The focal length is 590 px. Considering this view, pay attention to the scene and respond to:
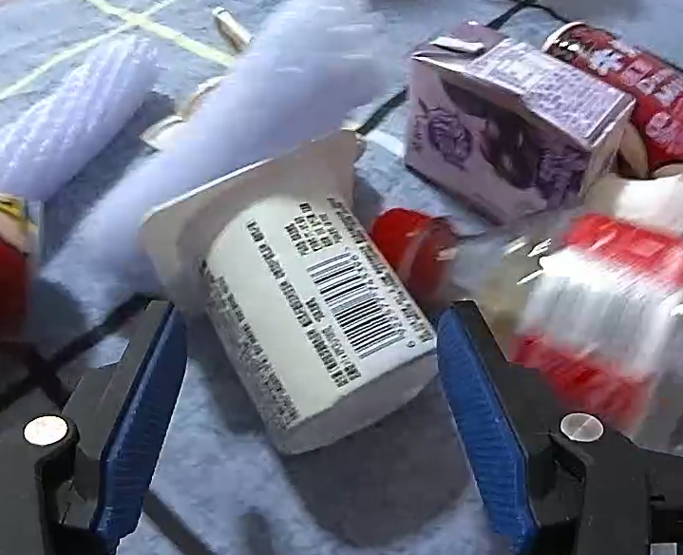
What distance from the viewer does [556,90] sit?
0.17 meters

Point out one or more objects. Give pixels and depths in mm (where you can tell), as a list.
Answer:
- purple carton (512, 122): 173 mm
- clear plastic bottle (607, 302)
- white yogurt cup (301, 292): 133 mm

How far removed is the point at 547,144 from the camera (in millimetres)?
168

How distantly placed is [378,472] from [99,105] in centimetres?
17.4

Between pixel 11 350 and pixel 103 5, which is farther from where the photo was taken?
pixel 103 5

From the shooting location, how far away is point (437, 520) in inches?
5.66

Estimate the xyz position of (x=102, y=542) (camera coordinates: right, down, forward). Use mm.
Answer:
(-31, 37, 69)

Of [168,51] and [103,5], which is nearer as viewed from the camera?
[168,51]

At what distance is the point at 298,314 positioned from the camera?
0.433ft

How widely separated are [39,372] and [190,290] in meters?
0.06

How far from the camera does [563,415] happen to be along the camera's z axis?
8.6cm

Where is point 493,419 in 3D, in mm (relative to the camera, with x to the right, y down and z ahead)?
(24, 23, 88)

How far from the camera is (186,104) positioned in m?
0.25

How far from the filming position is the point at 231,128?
158 mm

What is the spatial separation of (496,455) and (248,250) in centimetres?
7.9

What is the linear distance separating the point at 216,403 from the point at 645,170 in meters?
0.16

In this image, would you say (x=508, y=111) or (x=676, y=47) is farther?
(x=676, y=47)

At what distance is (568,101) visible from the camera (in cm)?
16.6
